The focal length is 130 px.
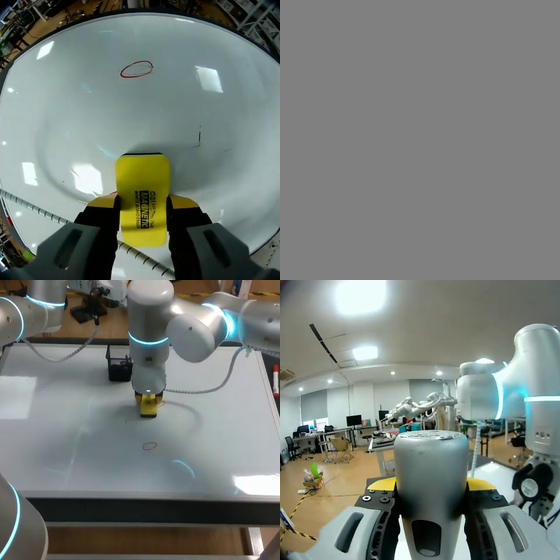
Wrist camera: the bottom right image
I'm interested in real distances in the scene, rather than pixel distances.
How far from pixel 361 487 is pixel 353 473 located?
26.44 inches

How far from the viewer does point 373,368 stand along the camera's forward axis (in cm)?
347.3

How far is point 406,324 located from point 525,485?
2.494 m

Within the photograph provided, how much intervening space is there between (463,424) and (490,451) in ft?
3.299

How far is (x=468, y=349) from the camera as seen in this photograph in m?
2.812

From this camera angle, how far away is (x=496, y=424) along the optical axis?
13.281 feet

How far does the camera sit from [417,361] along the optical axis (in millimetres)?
3649

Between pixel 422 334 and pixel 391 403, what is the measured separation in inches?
123.88

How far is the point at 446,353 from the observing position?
3.150m

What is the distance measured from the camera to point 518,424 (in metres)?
2.992

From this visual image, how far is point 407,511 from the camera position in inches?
2.88

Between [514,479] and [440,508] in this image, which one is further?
[514,479]

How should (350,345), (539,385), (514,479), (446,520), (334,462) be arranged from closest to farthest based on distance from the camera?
(446,520) → (539,385) → (514,479) → (350,345) → (334,462)

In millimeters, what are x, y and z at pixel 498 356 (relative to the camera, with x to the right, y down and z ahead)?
(2348, -1991, 3011)

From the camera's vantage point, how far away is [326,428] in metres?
3.889

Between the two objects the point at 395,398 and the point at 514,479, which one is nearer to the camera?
the point at 514,479

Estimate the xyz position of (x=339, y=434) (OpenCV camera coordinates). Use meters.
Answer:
(-3.086, 0.528, 4.084)

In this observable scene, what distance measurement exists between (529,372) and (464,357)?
12.991 feet

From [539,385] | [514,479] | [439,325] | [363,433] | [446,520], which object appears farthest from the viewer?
[363,433]

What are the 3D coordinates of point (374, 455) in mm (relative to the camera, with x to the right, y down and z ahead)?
(-1340, 1006, 3425)

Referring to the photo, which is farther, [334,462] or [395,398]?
[395,398]

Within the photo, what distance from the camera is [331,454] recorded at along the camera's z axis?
3.534 metres

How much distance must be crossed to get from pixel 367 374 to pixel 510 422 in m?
5.033
